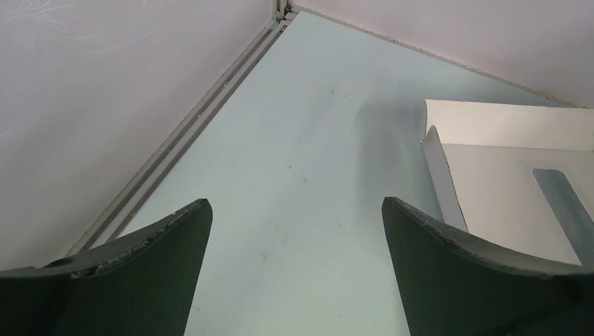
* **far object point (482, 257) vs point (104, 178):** point (104, 178)
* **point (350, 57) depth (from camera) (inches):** 21.7
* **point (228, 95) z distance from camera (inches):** 19.4
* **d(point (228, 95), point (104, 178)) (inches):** 8.5
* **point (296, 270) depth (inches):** 14.0
